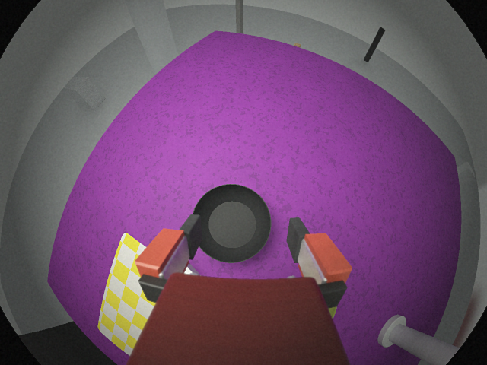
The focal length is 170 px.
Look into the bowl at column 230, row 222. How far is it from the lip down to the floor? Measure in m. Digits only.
0.03
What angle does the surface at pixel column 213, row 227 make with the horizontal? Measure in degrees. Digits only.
1
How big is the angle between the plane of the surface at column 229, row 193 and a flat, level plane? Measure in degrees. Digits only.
55
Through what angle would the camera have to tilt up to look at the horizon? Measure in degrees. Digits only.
71
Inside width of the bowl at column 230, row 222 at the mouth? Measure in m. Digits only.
0.12
